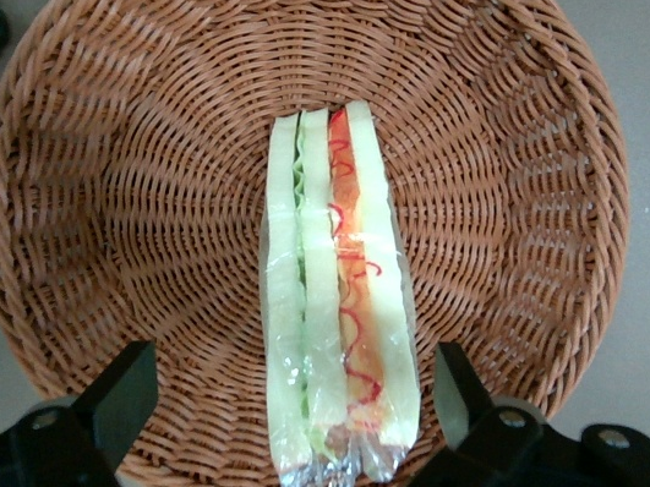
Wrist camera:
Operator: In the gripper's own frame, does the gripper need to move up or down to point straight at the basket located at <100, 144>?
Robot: Up
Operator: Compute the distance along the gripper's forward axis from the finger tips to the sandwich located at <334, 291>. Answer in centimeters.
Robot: 1.1cm
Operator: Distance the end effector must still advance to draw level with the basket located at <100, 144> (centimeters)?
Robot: 9.5cm
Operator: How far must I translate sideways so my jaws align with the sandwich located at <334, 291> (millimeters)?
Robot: Right: 12mm
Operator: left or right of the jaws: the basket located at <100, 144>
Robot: Left
